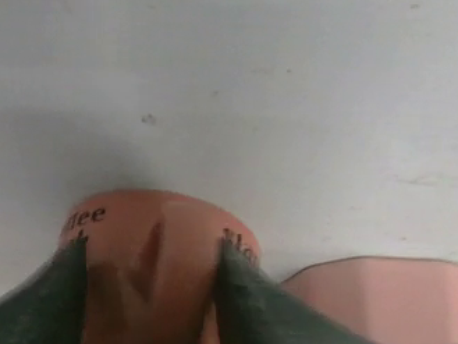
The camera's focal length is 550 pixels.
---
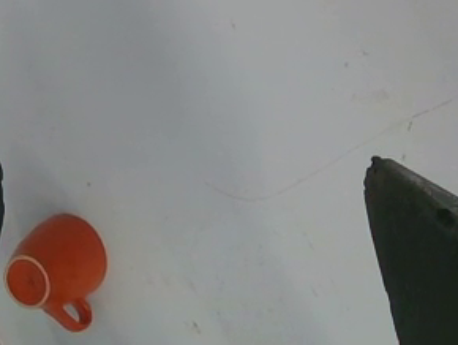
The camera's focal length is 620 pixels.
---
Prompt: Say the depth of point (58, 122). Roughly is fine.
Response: 45 centimetres

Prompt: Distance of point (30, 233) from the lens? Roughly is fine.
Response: 45 centimetres

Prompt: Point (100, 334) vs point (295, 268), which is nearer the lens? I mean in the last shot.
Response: point (295, 268)

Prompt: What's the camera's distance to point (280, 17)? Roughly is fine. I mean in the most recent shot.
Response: 39 centimetres

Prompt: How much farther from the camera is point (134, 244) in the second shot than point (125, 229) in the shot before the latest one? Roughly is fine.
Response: 31 centimetres

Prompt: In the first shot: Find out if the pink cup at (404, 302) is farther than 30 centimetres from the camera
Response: no

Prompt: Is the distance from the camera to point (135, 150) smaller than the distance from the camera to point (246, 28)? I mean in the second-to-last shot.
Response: no

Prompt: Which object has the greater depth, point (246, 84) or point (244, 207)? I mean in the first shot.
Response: point (244, 207)

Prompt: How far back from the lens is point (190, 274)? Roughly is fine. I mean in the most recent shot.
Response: 44 centimetres

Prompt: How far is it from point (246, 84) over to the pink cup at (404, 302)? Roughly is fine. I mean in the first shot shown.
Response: 9 centimetres

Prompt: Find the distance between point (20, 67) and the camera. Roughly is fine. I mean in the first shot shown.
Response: 12 centimetres

